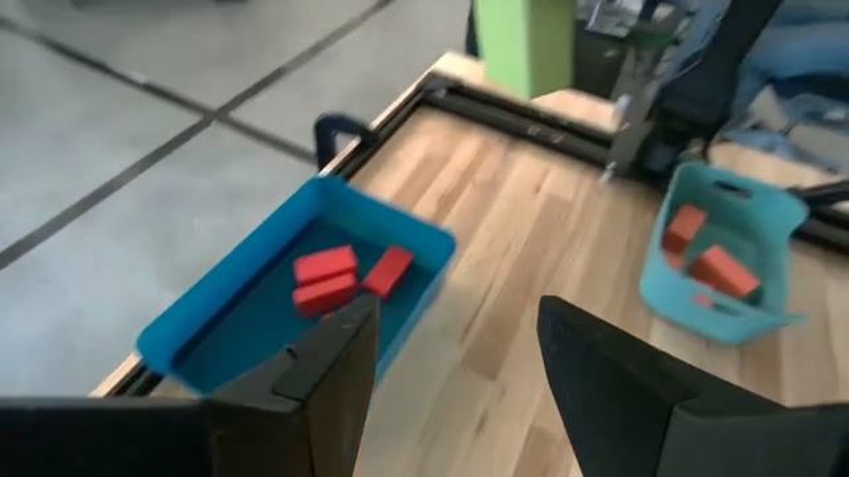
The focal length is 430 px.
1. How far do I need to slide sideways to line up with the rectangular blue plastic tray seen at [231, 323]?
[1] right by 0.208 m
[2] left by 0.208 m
2
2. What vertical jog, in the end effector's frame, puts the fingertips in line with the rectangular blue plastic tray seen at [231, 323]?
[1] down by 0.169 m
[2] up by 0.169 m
1
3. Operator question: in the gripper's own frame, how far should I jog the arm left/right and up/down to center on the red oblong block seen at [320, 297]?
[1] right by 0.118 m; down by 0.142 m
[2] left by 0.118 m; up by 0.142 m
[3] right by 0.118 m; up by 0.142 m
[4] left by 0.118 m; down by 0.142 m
4
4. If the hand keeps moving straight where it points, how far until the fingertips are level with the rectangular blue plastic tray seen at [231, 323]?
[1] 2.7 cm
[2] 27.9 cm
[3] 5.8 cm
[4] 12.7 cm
2
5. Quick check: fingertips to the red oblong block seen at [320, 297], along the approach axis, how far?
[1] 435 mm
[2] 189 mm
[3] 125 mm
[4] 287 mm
4
